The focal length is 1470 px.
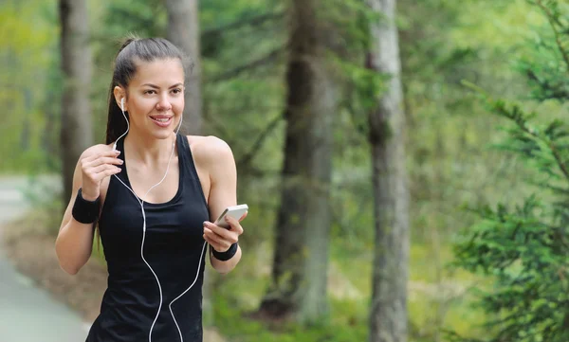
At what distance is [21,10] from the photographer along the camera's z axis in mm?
53594

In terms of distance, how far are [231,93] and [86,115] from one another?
358 centimetres

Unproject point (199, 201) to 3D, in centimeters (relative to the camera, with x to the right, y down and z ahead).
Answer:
(-30, 11, 518)

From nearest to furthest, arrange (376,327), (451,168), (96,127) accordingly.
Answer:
(376,327), (451,168), (96,127)

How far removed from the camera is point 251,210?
24031 mm

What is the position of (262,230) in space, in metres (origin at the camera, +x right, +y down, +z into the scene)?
(-0.37, 1.00, 24.69)

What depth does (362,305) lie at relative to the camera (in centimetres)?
2837

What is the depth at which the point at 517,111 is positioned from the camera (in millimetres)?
8578

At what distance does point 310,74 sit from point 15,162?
4471 cm

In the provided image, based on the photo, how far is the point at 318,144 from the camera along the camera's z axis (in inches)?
987

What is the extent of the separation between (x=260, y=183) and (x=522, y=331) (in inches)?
572

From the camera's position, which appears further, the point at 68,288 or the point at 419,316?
the point at 419,316

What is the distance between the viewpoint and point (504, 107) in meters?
8.52

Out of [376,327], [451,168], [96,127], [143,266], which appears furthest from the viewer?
[96,127]

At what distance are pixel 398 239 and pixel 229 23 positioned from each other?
885cm

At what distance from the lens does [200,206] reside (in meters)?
5.16

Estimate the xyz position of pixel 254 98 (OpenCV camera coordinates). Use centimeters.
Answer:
(-52, -127, 2556)

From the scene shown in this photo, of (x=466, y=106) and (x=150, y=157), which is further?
(x=466, y=106)

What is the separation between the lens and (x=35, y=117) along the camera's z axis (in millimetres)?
59719

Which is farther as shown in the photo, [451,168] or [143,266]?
[451,168]

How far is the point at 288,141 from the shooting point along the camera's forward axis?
25.7 meters

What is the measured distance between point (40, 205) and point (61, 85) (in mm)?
9949

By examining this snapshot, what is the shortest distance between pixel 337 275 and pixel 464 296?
9331 millimetres
